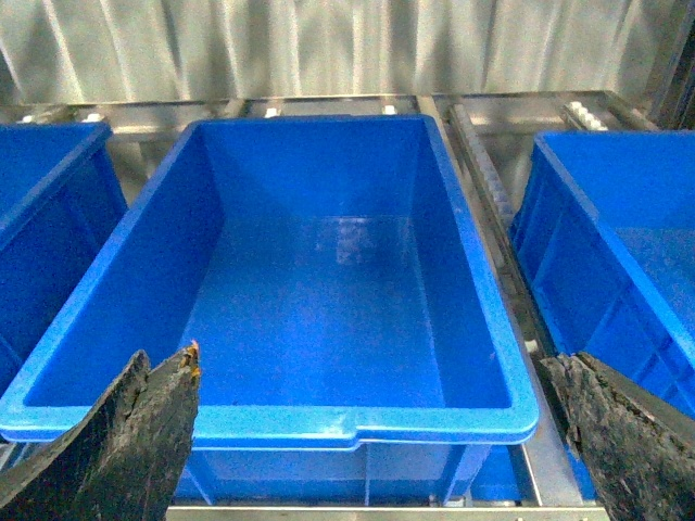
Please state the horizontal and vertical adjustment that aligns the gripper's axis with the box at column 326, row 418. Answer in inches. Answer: left: 0.9 inches and down: 5.8 inches
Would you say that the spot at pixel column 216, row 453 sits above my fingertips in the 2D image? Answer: no
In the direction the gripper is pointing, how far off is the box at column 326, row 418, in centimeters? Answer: 11.0 centimeters
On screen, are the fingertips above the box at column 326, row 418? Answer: yes
